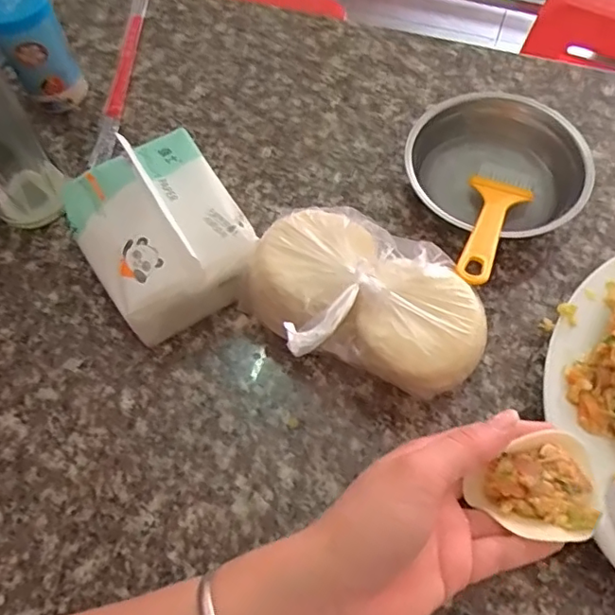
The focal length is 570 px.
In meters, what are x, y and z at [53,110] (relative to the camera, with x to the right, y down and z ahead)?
(-0.207, -0.161, 0.455)

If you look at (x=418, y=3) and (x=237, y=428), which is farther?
(x=418, y=3)

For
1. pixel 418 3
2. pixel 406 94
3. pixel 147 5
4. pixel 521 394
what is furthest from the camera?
pixel 418 3

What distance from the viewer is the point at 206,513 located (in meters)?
0.329

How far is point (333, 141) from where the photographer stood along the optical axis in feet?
1.459

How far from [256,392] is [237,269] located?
78mm

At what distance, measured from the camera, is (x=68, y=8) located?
52.5 cm

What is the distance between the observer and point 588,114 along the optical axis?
0.451 meters

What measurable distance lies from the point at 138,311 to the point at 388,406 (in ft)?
0.527

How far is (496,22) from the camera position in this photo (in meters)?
1.567

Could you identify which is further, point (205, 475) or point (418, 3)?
point (418, 3)

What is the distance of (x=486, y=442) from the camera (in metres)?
0.256

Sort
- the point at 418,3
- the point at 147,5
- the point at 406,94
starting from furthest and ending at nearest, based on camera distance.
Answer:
the point at 418,3
the point at 147,5
the point at 406,94

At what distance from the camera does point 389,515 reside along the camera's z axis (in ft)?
0.793

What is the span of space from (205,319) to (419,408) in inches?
5.85

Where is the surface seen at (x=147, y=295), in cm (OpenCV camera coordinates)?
(-9.3, -0.7, 33.0)

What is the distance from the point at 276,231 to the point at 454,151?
17.6cm

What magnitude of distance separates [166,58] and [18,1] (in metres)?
0.126

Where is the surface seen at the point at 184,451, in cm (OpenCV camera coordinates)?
(-7.4, 8.7, 34.5)

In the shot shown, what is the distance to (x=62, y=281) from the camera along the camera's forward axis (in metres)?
0.395

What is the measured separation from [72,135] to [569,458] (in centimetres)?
42.4

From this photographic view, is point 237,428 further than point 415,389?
Yes

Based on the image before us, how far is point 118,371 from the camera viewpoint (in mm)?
366
